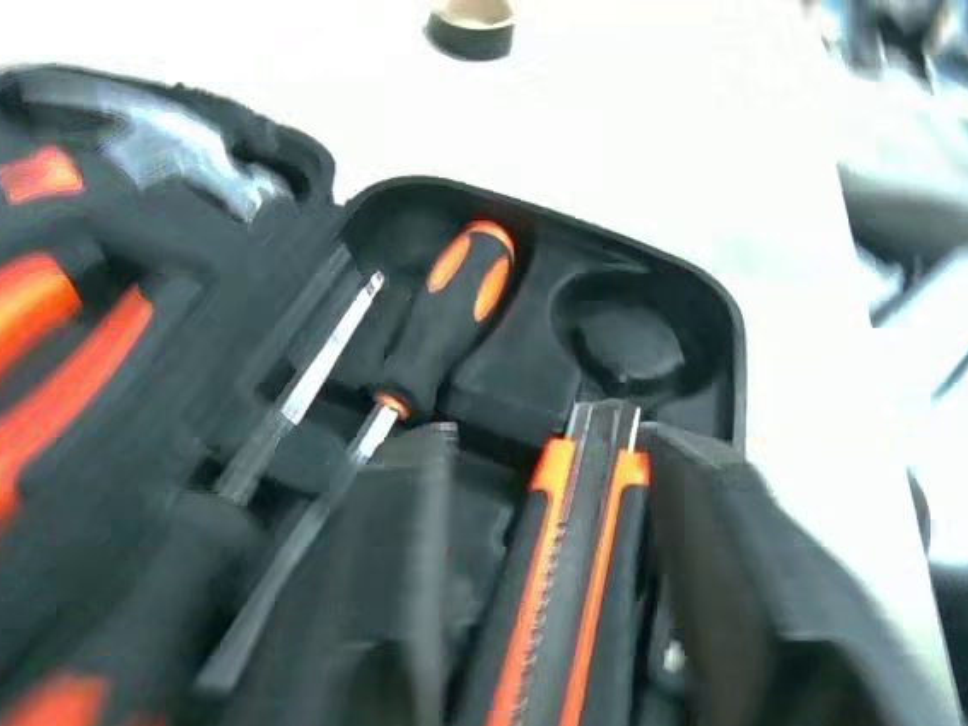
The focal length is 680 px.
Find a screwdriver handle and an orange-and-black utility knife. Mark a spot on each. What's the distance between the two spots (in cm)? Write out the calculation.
Screwdriver handle: pixel (465, 289), depth ≈ 21.1 cm
Orange-and-black utility knife: pixel (540, 721), depth ≈ 13.4 cm
Gap across the image ≈ 10.2 cm
Depth gap = 21.1 - 13.4 = 7.7 cm
Total distance = √(gap across the image² + depth gap²) = √(10.2² + 7.7²) = 12.8 cm
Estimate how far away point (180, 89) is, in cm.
23.7
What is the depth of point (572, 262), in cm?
23.0
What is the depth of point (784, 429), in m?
0.230
